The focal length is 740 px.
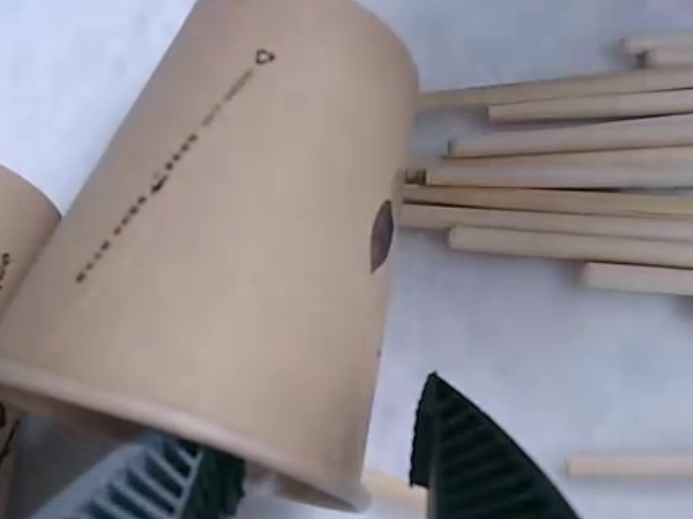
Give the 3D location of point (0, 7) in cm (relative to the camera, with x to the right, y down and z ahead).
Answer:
(-8.9, -6.5, 18.2)

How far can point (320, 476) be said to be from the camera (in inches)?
4.10

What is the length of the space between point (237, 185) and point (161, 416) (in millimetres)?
36

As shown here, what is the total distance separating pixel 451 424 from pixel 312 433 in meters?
0.021

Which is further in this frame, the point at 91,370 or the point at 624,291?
the point at 624,291

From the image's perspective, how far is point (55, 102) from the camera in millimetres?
175

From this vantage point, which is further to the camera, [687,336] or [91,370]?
[687,336]

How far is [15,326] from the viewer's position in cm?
10.2

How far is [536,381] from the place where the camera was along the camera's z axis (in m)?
0.154

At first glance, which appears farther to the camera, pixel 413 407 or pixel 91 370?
pixel 413 407

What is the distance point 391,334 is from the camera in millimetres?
158

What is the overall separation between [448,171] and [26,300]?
0.298 feet

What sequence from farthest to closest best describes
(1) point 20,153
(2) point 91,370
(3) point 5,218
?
1. (1) point 20,153
2. (3) point 5,218
3. (2) point 91,370

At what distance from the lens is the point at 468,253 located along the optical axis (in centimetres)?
16.1

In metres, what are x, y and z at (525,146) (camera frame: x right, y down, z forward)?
(0.037, -0.024, 0.161)

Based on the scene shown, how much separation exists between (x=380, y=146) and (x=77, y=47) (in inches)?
3.68

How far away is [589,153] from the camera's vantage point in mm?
159

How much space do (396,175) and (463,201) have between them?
2.8 cm

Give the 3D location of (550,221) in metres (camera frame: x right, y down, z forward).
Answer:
(0.041, -0.008, 0.156)

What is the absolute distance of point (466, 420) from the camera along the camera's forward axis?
110 mm

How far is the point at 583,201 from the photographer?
0.157 meters

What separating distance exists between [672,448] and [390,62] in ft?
0.301

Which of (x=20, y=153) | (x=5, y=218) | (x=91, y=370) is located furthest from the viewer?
(x=20, y=153)
